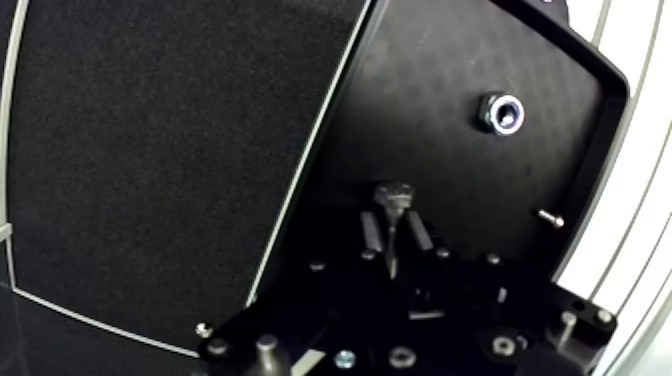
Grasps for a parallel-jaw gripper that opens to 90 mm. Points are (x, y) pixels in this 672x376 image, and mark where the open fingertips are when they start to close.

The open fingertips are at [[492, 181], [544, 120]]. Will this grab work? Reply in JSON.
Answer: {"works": false, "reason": "misses"}

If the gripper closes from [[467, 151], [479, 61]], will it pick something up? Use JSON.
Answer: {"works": false, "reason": "slips"}

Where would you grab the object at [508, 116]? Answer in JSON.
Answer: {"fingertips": [[485, 155], [502, 68]]}

